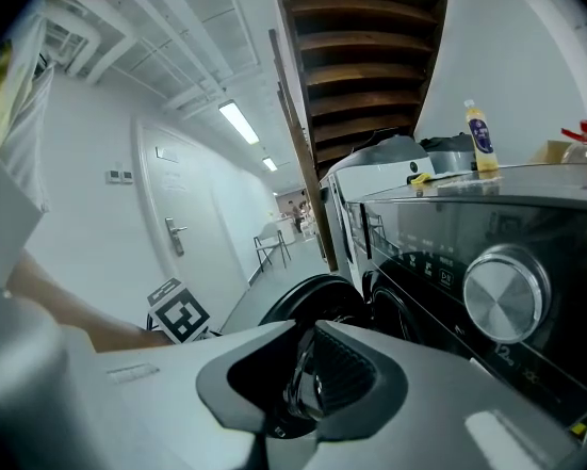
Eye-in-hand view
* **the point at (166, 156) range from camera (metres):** 1.30
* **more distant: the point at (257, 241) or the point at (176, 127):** point at (257, 241)
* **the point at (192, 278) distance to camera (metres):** 1.34
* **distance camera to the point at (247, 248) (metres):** 2.63
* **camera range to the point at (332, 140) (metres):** 1.39
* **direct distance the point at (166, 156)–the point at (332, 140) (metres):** 1.61
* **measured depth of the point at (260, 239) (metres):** 2.88
